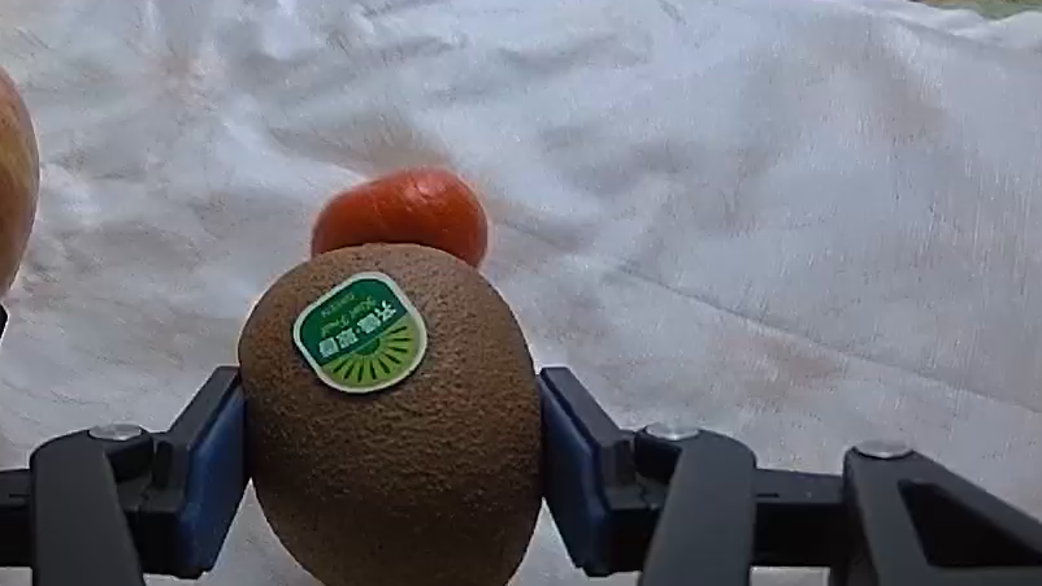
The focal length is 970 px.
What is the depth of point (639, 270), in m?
0.227
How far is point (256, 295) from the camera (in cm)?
23.3
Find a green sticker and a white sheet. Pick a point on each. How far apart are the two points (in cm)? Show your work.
Green sticker: pixel (361, 335), depth ≈ 12.7 cm
White sheet: pixel (802, 224), depth ≈ 23.1 cm
Difference in the image plane ≈ 11.0 cm
Depth difference = 23.1 - 12.7 = 10.4 cm
Straight-line distance = √(difference in the image plane² + depth difference²) = √(11.0² + 10.4²) = 15.1 cm
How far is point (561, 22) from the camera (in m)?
0.300
